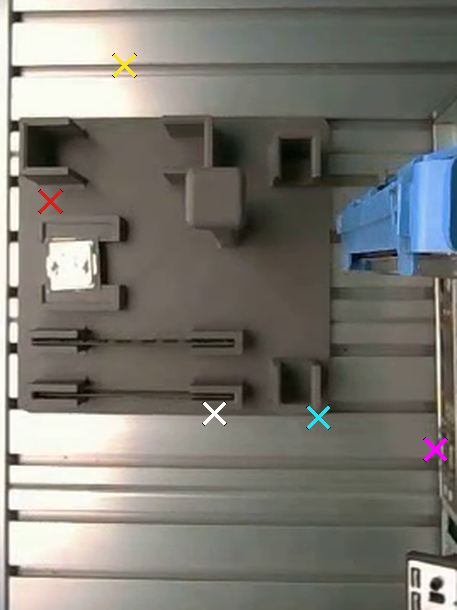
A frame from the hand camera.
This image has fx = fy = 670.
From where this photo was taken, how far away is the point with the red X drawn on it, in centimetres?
47.2
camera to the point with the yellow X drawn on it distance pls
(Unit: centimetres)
47.7
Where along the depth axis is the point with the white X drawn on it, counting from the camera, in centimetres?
47.5
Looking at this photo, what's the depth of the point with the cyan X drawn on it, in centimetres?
47.2
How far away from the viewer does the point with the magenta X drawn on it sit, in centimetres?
46.7
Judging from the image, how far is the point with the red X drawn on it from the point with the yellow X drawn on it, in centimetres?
11.1
